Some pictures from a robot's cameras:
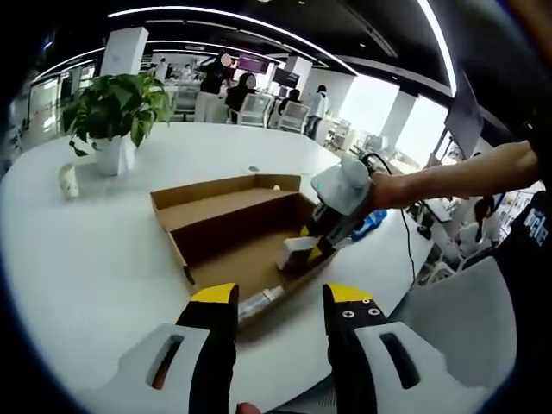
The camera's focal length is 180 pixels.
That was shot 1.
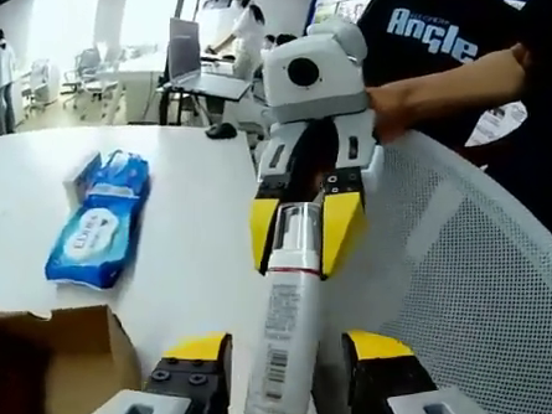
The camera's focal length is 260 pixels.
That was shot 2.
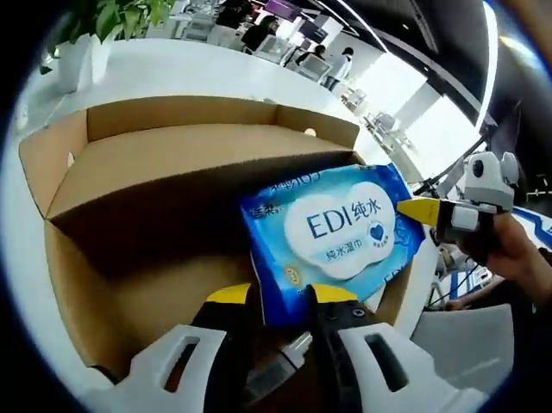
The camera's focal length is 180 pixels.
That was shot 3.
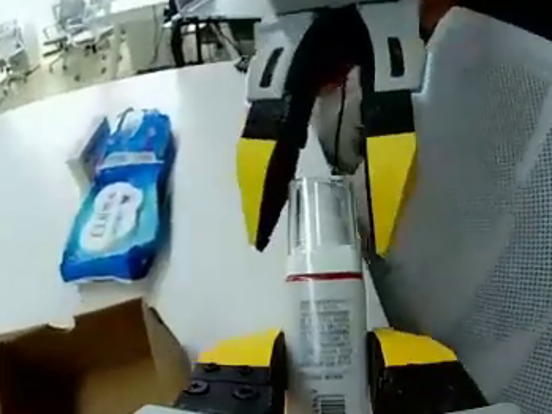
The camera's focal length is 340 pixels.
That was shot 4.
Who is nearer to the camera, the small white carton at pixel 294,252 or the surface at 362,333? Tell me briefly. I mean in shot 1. The surface at 362,333, by the look of it.
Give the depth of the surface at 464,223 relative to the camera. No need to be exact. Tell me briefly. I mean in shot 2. About 8 inches.
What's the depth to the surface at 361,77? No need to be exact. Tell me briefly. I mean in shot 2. About 7 inches from the camera.
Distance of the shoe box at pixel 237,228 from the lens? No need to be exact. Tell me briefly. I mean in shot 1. Approximately 13 inches.
